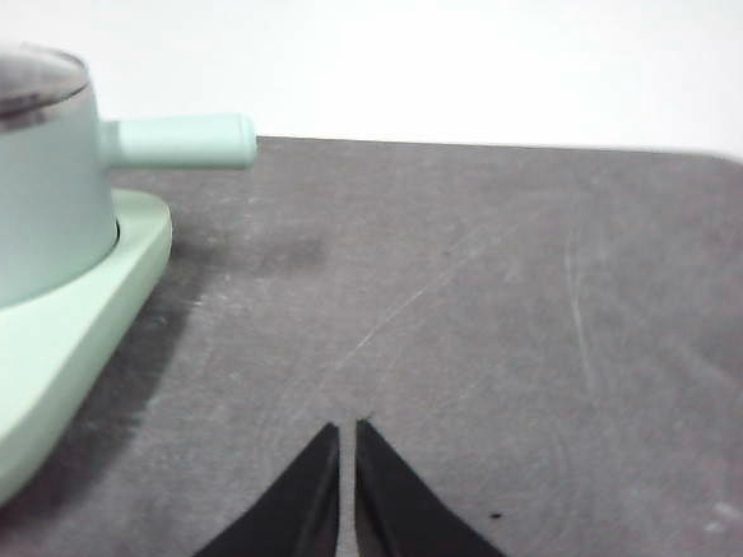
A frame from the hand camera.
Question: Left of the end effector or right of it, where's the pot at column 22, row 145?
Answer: Left

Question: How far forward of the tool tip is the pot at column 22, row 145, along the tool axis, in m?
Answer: 0.159 m

